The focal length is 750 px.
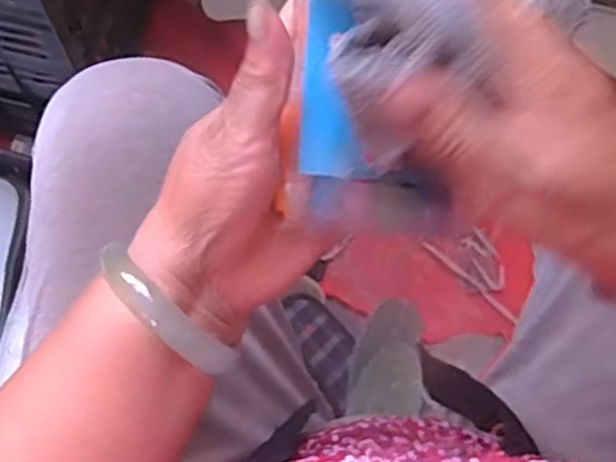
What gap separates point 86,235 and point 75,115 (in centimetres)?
6.4

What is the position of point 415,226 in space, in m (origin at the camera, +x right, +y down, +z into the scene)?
(0.043, -0.003, 0.334)

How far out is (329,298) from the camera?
867 mm

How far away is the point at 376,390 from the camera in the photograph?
0.85m

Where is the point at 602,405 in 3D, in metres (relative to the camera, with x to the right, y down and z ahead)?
(0.154, 0.091, 0.459)

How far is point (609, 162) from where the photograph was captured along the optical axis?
26.8 centimetres

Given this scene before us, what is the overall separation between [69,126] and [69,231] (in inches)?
2.21

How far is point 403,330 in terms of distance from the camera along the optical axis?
85.3 centimetres

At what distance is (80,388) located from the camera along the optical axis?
291 millimetres

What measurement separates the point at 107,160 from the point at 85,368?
12.5cm

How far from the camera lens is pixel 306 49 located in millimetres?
304

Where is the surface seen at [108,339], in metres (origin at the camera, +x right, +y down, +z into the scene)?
(-0.080, 0.043, 0.296)

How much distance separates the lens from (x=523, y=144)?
0.27 meters

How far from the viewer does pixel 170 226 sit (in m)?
0.30

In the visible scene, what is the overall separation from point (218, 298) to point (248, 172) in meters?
0.06

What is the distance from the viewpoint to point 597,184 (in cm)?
26.6
